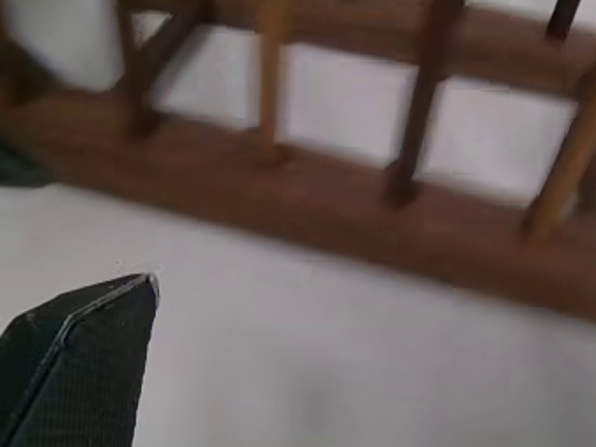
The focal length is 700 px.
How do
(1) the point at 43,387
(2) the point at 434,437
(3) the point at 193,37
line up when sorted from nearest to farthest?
1. (1) the point at 43,387
2. (2) the point at 434,437
3. (3) the point at 193,37

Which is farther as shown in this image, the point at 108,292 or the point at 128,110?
the point at 128,110

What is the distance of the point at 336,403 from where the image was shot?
0.17 metres

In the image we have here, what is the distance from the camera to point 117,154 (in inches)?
8.07

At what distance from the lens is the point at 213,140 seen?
0.21 metres

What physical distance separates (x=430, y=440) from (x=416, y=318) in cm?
3.7

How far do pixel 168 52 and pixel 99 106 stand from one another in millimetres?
53

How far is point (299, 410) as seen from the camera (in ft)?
0.56

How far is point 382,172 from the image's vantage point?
0.667 feet

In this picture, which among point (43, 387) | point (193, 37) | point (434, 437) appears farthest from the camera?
point (193, 37)

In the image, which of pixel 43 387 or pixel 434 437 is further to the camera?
pixel 434 437

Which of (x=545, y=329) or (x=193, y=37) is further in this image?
(x=193, y=37)

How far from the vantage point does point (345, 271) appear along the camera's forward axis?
202 mm

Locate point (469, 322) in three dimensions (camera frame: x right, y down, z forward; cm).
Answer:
(4.8, 2.8, 19.1)

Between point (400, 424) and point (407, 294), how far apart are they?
0.135 feet

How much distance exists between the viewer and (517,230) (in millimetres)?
190

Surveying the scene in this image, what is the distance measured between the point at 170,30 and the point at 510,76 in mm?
129

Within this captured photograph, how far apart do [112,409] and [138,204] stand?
132 mm

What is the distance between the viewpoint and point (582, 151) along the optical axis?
0.535 feet

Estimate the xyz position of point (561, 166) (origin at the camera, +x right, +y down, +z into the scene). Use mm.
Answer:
(65, -14, 169)

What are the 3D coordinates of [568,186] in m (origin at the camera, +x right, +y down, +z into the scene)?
(0.068, -0.009, 0.172)

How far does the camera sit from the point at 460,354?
0.18m
